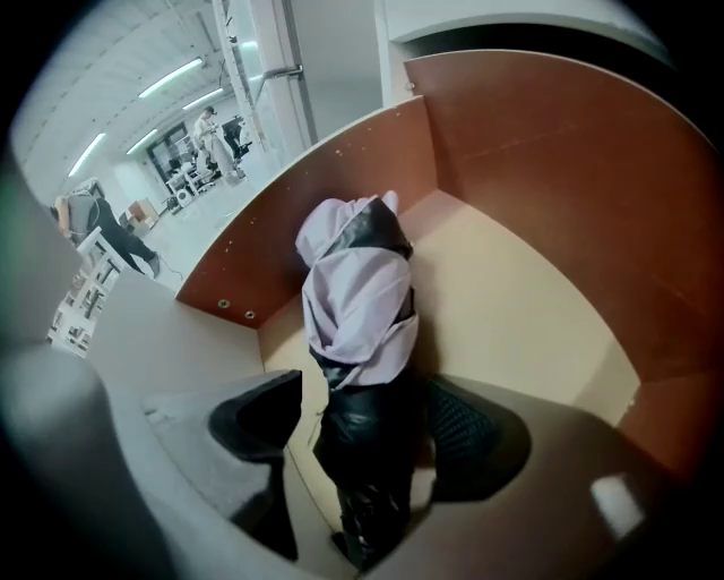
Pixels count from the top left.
From this vantage point, how far off is point (218, 305)?
Answer: Approximately 13.0cm.
Estimate how far from the lens point (473, 246) is.
Answer: About 13.0cm.
What's the as-the-crow-flies distance from point (218, 305) to point (292, 177)?
Answer: It's about 12.8cm.
